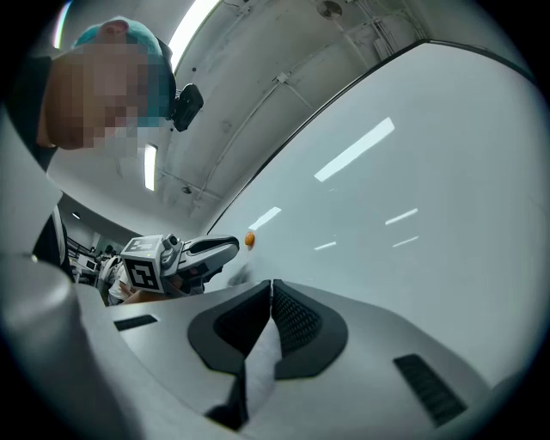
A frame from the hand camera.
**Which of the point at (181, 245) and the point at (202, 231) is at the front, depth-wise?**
The point at (181, 245), by the look of it.

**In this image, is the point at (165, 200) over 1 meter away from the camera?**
yes

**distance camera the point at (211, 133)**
The camera is 1.662 meters from the point at (211, 133).

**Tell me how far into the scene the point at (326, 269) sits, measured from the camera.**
The depth is 0.116 meters.

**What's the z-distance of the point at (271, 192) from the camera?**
That's 0.266 meters.

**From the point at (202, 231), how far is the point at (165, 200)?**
Close to 1.343 meters.

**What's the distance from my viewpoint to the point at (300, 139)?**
It's about 0.254 meters away.

